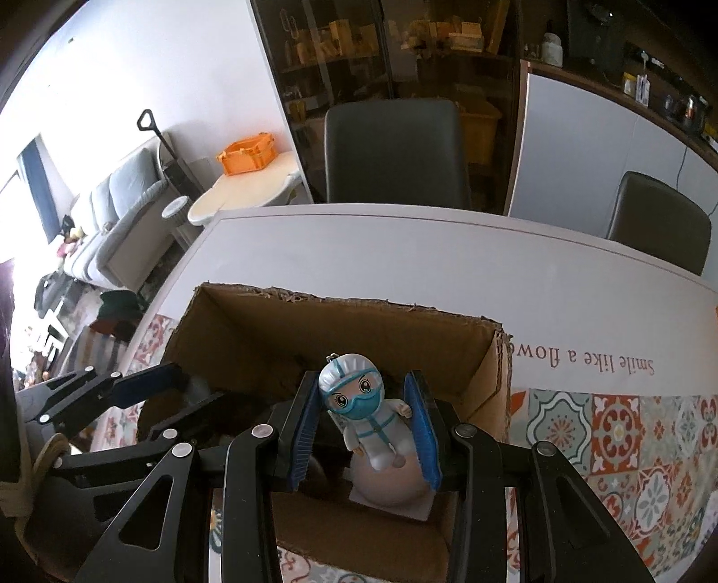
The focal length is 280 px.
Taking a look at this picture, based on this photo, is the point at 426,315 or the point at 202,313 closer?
the point at 426,315

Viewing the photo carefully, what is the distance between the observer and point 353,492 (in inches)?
8.40

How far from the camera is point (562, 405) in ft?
0.78

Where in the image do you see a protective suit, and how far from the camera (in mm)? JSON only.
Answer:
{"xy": [363, 408], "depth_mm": 101}

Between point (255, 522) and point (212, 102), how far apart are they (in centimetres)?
184.2

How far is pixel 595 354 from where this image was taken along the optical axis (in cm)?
25.9

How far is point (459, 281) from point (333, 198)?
0.55 meters

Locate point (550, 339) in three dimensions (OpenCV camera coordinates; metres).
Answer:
(0.232, 0.038, 0.285)

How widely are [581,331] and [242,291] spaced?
38.9 cm

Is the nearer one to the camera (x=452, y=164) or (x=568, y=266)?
(x=568, y=266)

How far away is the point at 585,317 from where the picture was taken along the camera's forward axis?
28.9 centimetres

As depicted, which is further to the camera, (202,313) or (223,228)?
(223,228)

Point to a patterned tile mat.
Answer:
(628, 430)

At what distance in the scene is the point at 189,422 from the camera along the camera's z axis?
0.11 metres

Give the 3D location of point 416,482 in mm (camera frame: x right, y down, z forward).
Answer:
(43, 140, 189)

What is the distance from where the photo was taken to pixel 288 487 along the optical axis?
0.207 ft

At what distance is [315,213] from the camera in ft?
1.62

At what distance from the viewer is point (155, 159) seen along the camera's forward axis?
4.409 ft

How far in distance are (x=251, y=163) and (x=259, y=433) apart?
4.846 ft
